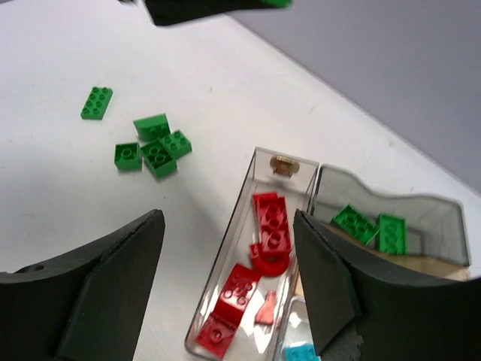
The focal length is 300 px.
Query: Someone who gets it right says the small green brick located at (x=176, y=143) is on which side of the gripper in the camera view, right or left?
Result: left
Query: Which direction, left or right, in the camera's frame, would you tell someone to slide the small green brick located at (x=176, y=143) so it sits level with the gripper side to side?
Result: right
